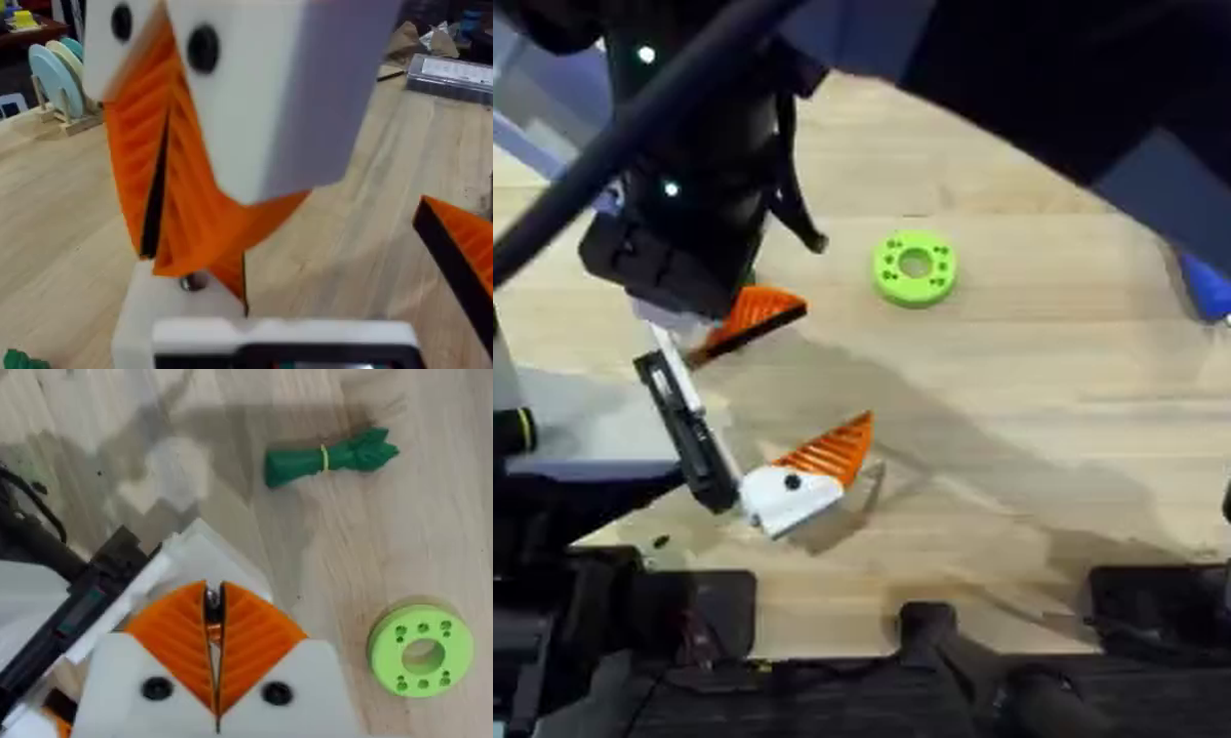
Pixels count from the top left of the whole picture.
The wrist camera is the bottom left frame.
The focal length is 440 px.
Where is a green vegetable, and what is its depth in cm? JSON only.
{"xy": [330, 457], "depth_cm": 34.1}
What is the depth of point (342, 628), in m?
0.409
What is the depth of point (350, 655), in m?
0.417
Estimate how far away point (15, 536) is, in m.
0.205
